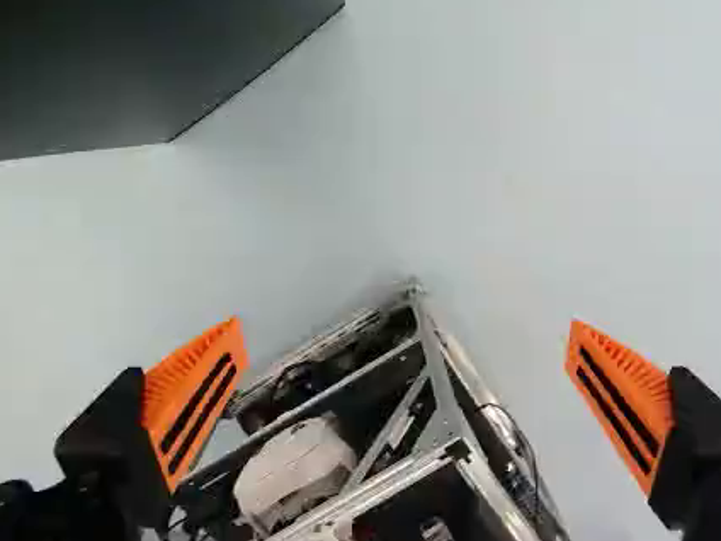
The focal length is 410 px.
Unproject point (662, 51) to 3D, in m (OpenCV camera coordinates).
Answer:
(0.646, -0.468, 0.771)

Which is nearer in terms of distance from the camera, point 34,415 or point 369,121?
point 369,121

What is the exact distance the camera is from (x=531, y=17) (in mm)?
765

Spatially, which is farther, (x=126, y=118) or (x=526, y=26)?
(x=526, y=26)

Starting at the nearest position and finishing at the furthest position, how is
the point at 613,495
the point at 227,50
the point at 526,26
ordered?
the point at 227,50, the point at 526,26, the point at 613,495

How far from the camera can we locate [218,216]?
0.927 metres

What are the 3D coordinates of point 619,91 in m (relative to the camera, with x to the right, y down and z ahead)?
(0.563, -0.390, 0.801)

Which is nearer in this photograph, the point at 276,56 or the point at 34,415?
the point at 276,56

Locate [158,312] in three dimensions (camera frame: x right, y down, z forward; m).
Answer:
(-0.455, 0.093, 1.004)

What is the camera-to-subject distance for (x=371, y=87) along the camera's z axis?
82.5 cm

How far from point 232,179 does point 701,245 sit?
3.662 ft

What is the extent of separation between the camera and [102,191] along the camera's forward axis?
91.7 centimetres

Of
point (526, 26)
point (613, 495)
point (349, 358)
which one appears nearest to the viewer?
point (526, 26)

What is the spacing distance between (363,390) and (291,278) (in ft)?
1.177

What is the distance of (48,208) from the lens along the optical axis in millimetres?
932

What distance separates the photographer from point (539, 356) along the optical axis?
101.4 cm

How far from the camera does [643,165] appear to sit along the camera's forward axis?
85.0 cm

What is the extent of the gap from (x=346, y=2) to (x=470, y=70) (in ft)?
0.920

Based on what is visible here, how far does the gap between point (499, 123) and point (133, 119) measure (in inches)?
26.44

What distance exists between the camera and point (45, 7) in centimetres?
32.3

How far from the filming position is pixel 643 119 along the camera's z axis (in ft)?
2.685

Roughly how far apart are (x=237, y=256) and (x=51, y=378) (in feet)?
1.785

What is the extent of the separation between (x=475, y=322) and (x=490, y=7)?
2.284 feet
